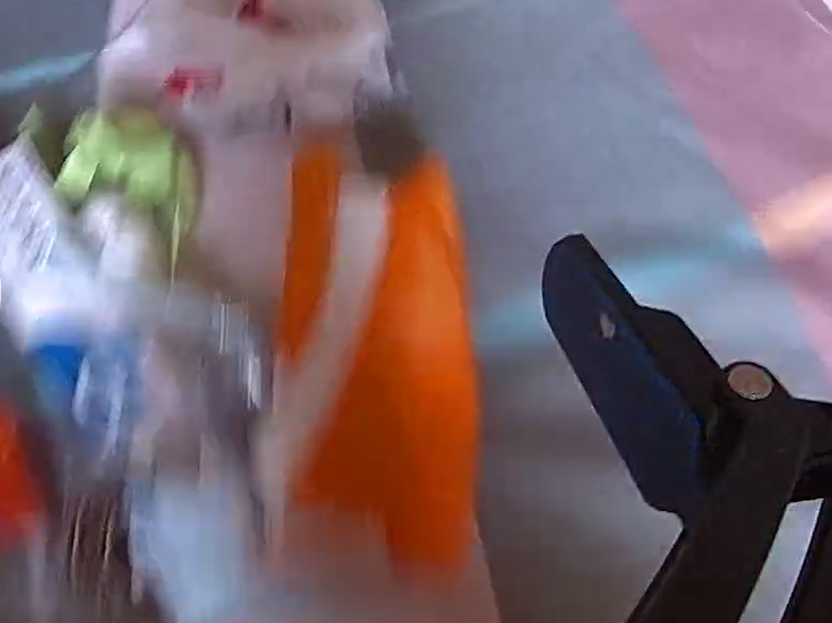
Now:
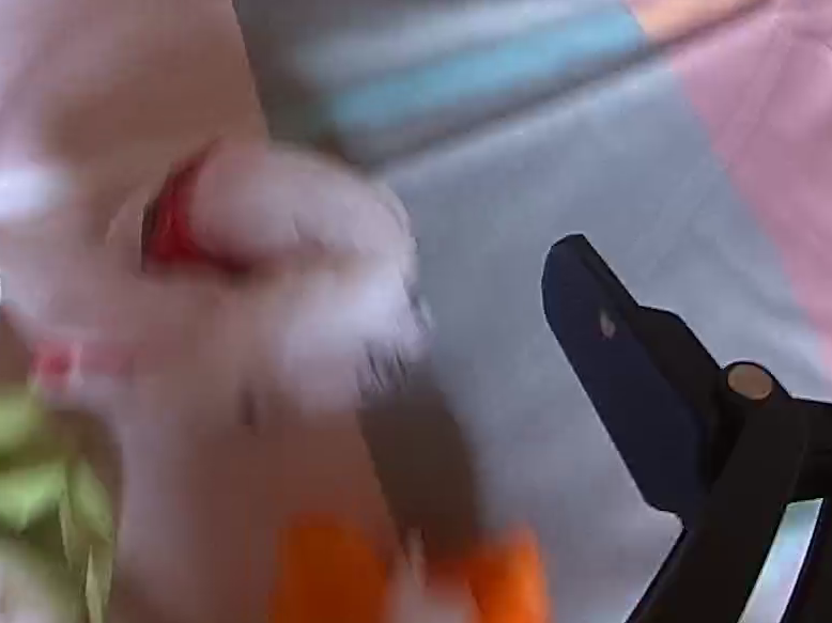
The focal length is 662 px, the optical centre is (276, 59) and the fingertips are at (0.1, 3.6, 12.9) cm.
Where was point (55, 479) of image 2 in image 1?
[164, 155]
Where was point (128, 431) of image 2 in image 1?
[215, 146]
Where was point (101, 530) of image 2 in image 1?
[188, 197]
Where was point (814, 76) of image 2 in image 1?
out of view
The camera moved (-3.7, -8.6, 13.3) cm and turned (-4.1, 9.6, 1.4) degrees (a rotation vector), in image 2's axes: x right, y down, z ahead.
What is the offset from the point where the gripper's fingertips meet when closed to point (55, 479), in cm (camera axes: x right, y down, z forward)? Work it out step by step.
Same point in image 1: (164, 155)
Lens distortion: too large to triangulate
Depth by eye: about 13.6 cm
Right of the camera: about -5.6 cm
Down from the camera: about 10.7 cm
Offset = (right, down, depth) - fingertips = (-5.6, 10.7, 13.6) - (0.1, 3.6, 12.9) = (-5.7, 7.1, 0.7) cm
Would closing now pinch that exact spot? no
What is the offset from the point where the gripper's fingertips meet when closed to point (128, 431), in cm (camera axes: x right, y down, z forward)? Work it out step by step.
Same point in image 1: (215, 146)
Lens distortion: too large to triangulate
Depth by eye: about 17.3 cm
Right of the camera: about -4.4 cm
Down from the camera: about 11.2 cm
Offset = (right, down, depth) - fingertips = (-4.4, 11.2, 17.3) - (0.1, 3.6, 12.9) = (-4.5, 7.6, 4.4) cm
Would closing now pinch that exact spot? no
